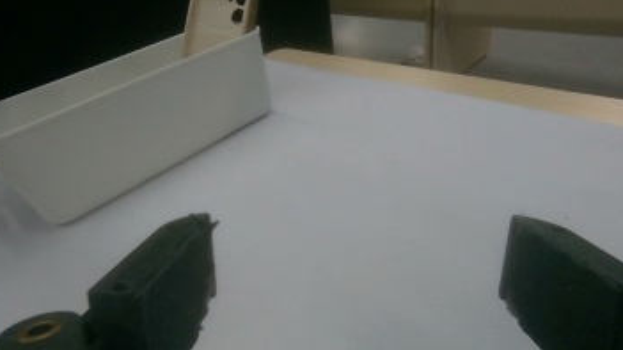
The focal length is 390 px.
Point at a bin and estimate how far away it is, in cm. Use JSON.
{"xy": [126, 130], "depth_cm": 34.7}
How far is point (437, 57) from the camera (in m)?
1.847
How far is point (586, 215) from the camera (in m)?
0.264
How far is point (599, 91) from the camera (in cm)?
172.2
